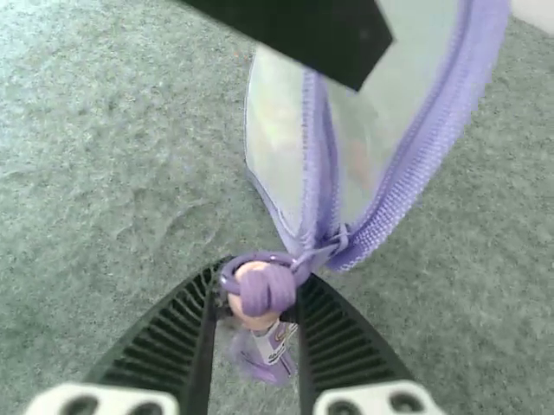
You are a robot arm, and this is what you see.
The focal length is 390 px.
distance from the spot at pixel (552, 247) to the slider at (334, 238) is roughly 242 mm
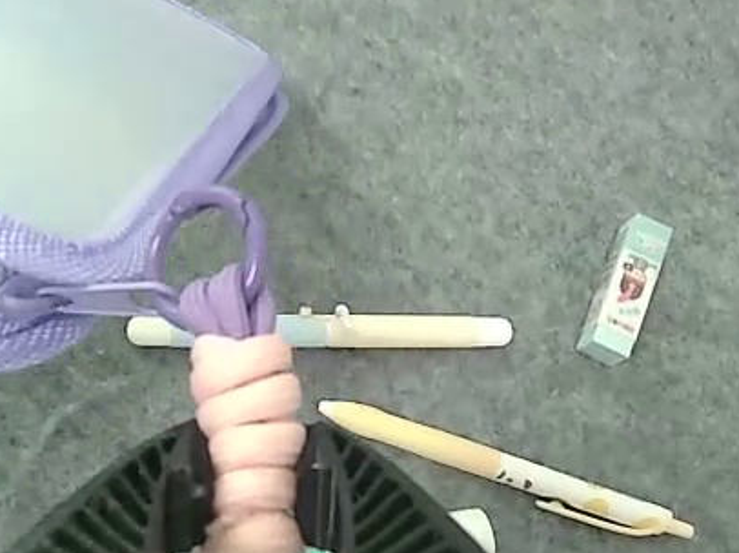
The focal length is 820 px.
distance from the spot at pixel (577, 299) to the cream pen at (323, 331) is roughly 106 mm
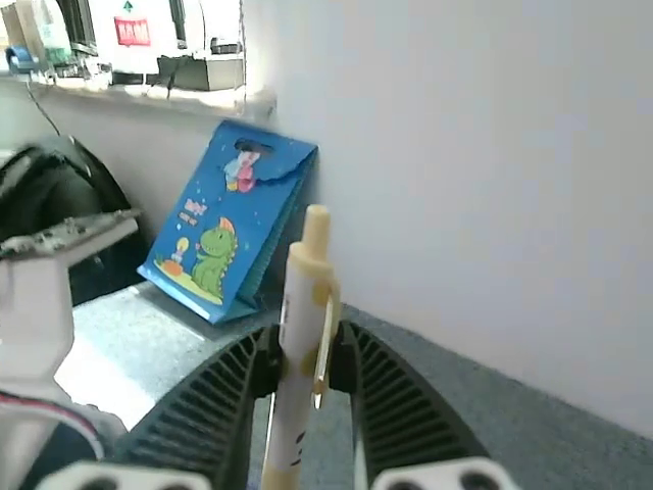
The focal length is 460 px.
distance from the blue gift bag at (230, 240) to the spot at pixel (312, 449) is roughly 291 mm
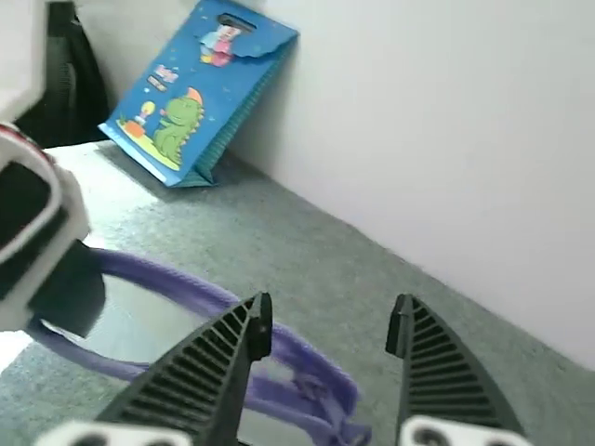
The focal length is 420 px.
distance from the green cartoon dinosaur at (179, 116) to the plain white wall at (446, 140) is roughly 330 mm
